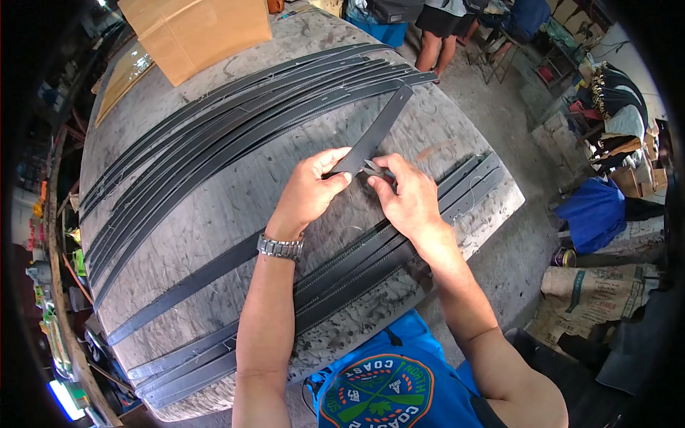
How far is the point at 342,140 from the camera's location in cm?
39.4

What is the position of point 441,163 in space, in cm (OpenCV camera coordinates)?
(18.7, -11.9, 39.2)

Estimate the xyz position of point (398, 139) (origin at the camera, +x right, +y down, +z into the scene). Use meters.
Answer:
(0.101, -0.166, 0.398)

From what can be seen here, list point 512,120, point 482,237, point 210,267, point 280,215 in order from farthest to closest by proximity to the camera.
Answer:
point 512,120, point 482,237, point 210,267, point 280,215

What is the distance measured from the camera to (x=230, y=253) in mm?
349

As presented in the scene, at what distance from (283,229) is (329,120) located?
0.26 metres

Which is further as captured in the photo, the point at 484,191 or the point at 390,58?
the point at 390,58

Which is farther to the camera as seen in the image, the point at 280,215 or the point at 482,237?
the point at 482,237

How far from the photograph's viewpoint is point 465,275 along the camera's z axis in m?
0.28

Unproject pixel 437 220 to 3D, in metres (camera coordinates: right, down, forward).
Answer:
(0.121, -0.005, 0.276)

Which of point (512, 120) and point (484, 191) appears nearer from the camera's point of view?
point (484, 191)

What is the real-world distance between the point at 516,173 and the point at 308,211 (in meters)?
1.61

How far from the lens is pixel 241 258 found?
34.7cm

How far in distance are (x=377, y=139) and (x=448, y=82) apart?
160.8 cm

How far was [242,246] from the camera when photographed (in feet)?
1.15

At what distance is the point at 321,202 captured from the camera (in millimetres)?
277

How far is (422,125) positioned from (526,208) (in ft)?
4.44

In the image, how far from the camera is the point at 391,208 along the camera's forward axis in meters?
0.29

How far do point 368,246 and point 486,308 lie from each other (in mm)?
223

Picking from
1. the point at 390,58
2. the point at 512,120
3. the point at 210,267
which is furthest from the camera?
the point at 512,120

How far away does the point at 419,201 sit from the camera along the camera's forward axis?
0.27 metres

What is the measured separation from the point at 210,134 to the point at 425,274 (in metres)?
0.51

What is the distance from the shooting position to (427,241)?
27.4 centimetres
